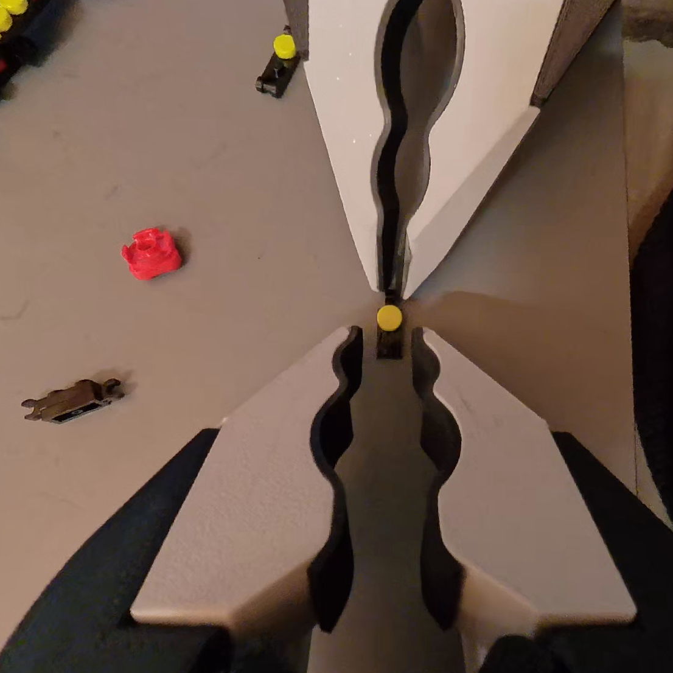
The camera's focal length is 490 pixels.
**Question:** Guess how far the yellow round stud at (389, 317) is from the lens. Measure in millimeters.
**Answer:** About 158 millimeters from the camera.

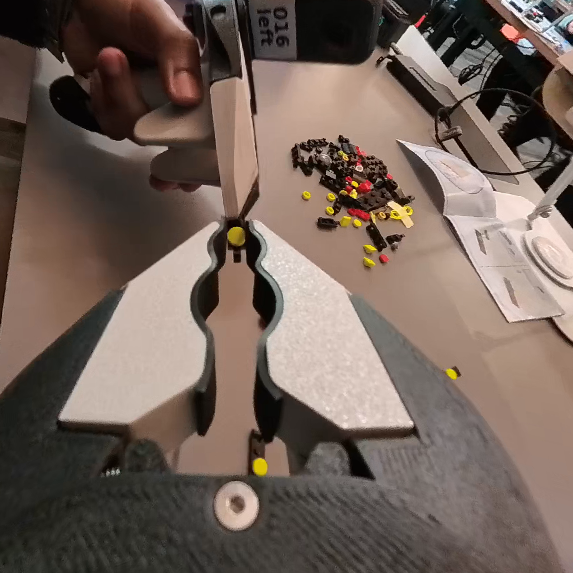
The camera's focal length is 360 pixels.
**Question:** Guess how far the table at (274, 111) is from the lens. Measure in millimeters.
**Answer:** About 389 millimeters from the camera.

